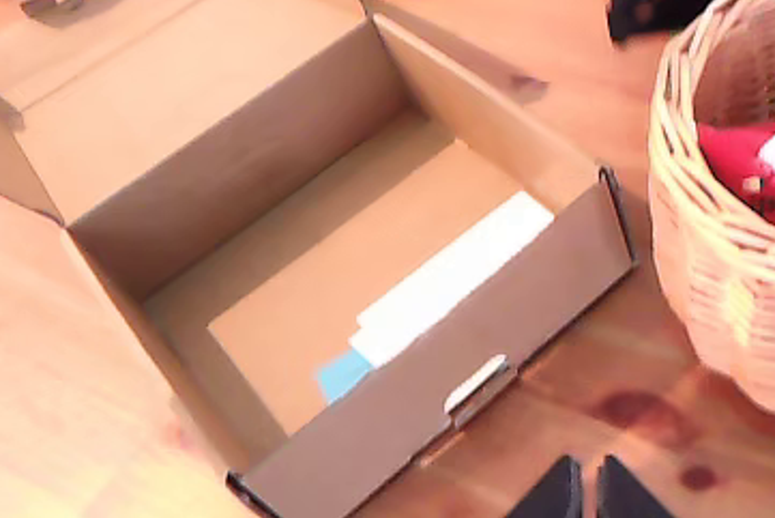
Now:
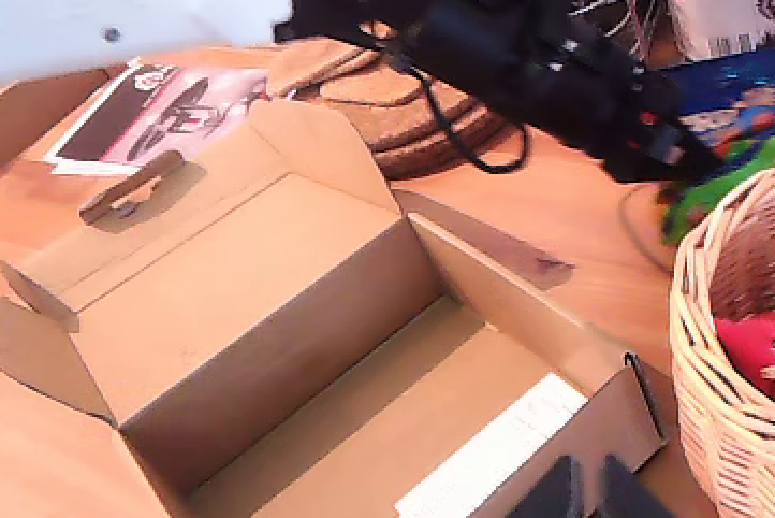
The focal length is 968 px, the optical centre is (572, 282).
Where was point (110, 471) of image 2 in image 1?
[61, 276]
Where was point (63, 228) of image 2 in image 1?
[4, 23]
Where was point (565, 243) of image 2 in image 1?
[541, 59]
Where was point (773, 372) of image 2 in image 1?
[755, 184]
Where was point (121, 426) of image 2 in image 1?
[69, 225]
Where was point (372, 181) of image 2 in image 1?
out of view
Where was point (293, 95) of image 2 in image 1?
out of view
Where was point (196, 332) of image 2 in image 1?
[147, 134]
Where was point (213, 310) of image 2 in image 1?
[165, 112]
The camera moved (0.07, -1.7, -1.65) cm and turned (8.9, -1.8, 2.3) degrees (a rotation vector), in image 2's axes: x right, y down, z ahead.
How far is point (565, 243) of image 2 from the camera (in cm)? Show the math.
Match in image 1: (541, 59)
Lens distortion: small
Without the rotation = (541, 59) rotated by (-8.9, 1.8, -2.3) degrees = (566, 214)
Shift in y = 214 - 243 = -29 px
Pixels from centre = 214 - 282 = -68 px
Depth = (focal length * move down - pixels from centre * move ahead) / shift = (968 * (-1.7) - (-68) * (-1.65)) / (-29) = (-1645.6 - 112.2) / (-29) = -1757.8 / (-29) = 60.6 cm
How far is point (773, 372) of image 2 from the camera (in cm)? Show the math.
Match in image 1: (755, 184)
Lens distortion: small
Without the rotation = (755, 184) rotated by (-8.9, 1.8, -2.3) degrees = (785, 327)
Shift in y = 327 - 372 = -45 px
Pixels from centre = 327 - 282 = 45 px
Depth = (focal length * move down - pixels from centre * move ahead) / shift = (968 * (-1.7) - 45 * (-1.65)) / (-45) = (-1645.6 - (-74.25)) / (-45) = -1571.35 / (-45) = 34.9 cm
